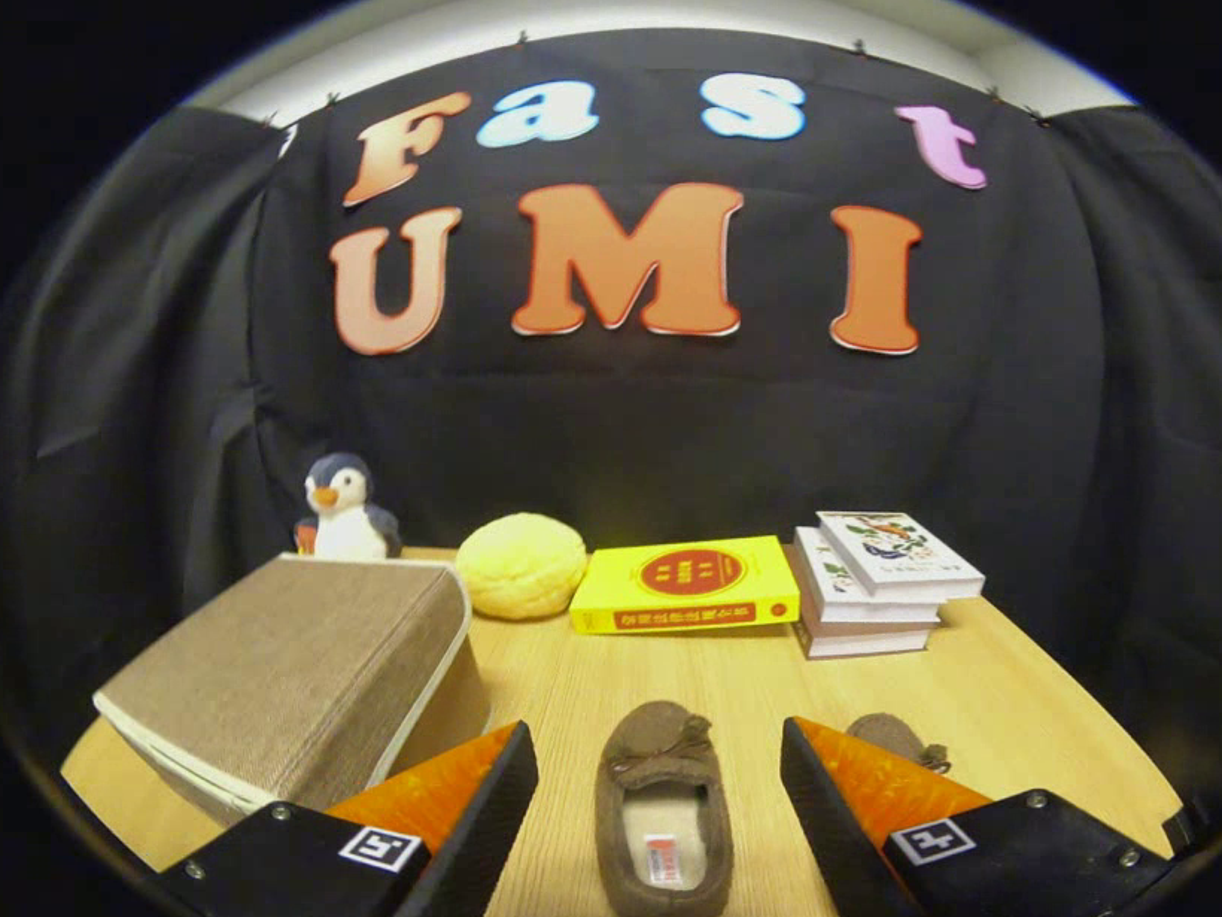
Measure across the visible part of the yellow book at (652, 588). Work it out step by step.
Real size ≈ 25.9 cm
Edge pixels: (576, 594), (793, 577)
Size in pixels = √((793 - 576)² + (594 - 577)²) = 218 px
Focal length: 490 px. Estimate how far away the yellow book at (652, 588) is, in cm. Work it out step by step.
Depth = focal length · real size / size in pixels = 490 · 25.9 / 218 = 58.2 cm
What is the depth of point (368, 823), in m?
0.074
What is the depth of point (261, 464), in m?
0.785
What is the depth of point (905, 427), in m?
0.755
